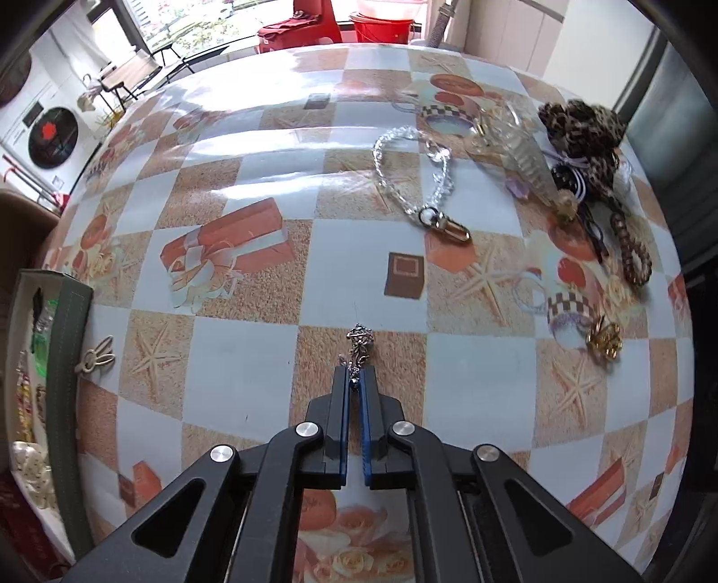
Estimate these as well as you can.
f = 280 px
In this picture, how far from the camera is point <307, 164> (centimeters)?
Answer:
Roughly 17.1 cm from the viewpoint.
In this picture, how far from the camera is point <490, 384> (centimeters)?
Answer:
Roughly 12.6 cm from the viewpoint.
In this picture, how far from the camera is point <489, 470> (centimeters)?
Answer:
Roughly 5.7 cm from the viewpoint.
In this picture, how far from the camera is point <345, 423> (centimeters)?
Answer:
Roughly 8.6 cm from the viewpoint.
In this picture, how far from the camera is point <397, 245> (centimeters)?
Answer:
Roughly 15.0 cm from the viewpoint.
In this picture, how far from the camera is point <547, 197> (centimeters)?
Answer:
Roughly 14.5 cm from the viewpoint.
